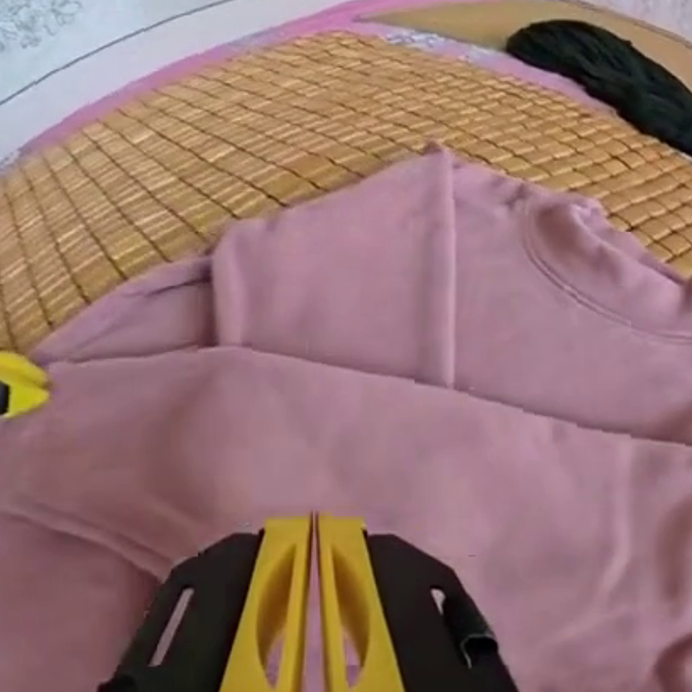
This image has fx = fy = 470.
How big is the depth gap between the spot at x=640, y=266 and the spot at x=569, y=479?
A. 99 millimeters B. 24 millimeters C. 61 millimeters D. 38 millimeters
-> A. 99 millimeters
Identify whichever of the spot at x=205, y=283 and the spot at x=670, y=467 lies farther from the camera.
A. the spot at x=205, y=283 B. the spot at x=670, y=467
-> A. the spot at x=205, y=283
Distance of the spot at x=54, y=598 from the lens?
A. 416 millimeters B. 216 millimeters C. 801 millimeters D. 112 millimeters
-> B. 216 millimeters
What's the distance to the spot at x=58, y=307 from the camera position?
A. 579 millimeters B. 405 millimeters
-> B. 405 millimeters
